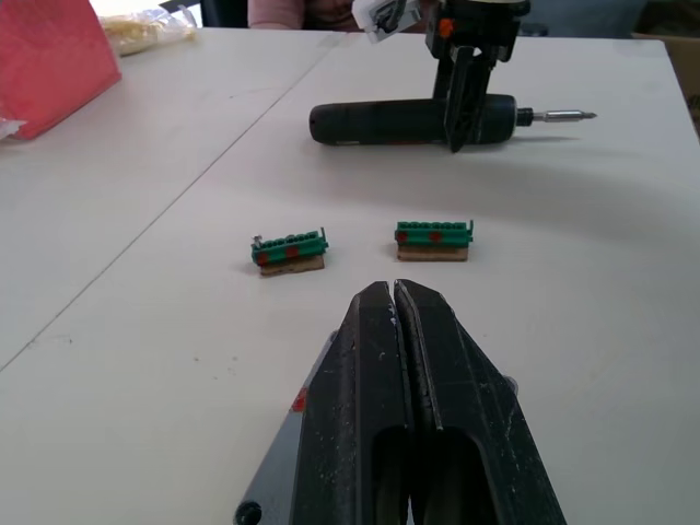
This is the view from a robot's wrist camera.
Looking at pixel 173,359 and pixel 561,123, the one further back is pixel 561,123.
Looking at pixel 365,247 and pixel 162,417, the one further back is pixel 365,247.
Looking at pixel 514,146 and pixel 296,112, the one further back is pixel 296,112.
